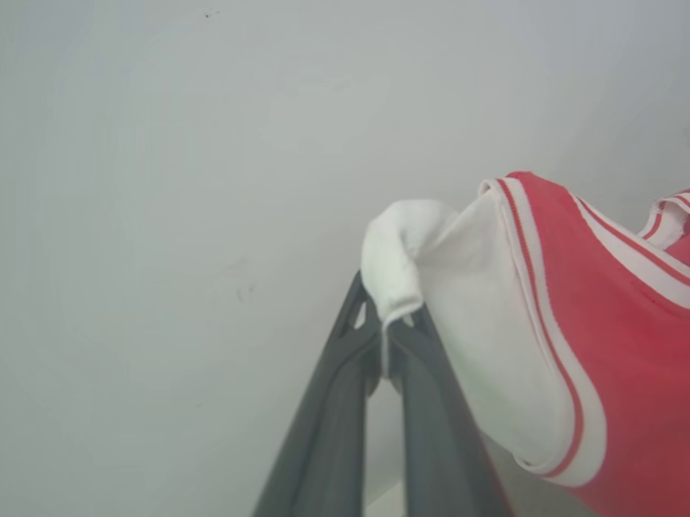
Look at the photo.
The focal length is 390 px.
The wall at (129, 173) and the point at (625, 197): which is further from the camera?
the point at (625, 197)
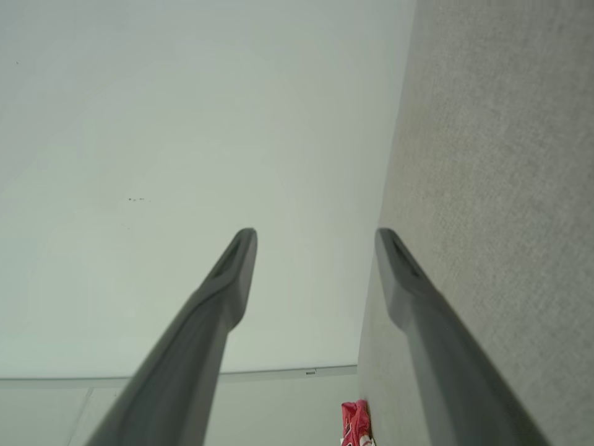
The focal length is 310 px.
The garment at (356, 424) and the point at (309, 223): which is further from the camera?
the point at (309, 223)
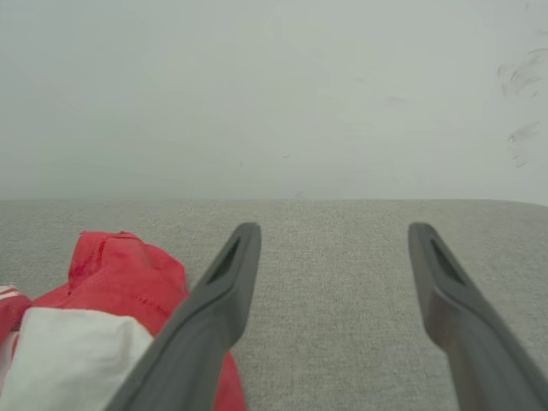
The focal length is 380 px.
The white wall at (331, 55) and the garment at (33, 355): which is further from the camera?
the white wall
